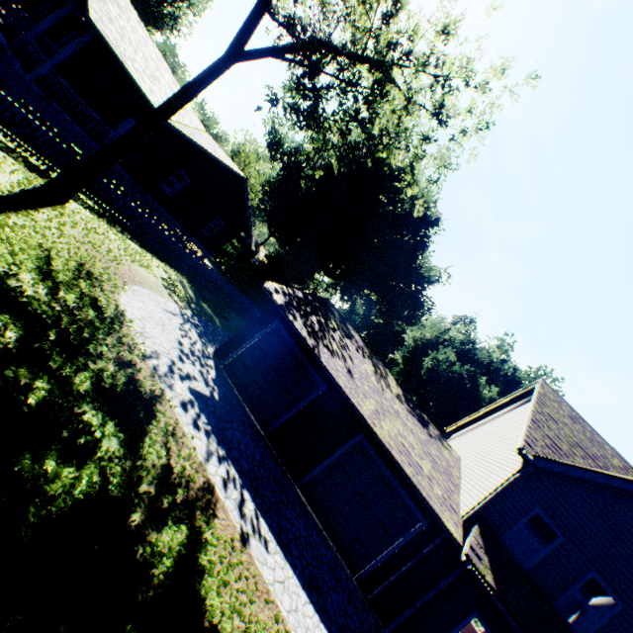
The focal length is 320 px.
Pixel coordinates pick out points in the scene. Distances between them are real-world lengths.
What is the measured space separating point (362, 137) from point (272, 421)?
32.6 meters

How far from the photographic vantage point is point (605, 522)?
963 cm

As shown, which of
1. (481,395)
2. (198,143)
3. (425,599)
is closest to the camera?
(425,599)

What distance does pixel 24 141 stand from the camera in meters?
9.92

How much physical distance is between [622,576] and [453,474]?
16.6ft

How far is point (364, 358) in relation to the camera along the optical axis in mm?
15219

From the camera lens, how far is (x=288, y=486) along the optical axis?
1073cm

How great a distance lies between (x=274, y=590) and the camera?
6.45 m

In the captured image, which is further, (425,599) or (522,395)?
(522,395)

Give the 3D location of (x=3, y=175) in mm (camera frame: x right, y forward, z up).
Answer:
(-8121, 8211, 3656)

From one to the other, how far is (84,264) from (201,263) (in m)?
10.7

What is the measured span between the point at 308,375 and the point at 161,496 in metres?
7.32

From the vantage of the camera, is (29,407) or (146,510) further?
(146,510)

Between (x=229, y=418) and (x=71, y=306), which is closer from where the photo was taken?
(x=71, y=306)

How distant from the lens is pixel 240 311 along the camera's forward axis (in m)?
27.8

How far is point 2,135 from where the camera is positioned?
31.3 ft

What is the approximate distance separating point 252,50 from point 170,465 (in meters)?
12.6

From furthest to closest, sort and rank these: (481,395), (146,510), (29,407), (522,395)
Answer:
(481,395), (522,395), (146,510), (29,407)

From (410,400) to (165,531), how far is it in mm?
13125

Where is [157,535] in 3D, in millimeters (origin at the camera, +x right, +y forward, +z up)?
(-2465, 4914, -3401)

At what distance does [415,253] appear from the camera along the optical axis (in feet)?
131

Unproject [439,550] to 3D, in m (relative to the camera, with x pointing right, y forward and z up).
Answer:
(3.94, 10.12, -7.48)

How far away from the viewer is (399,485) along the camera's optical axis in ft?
35.5
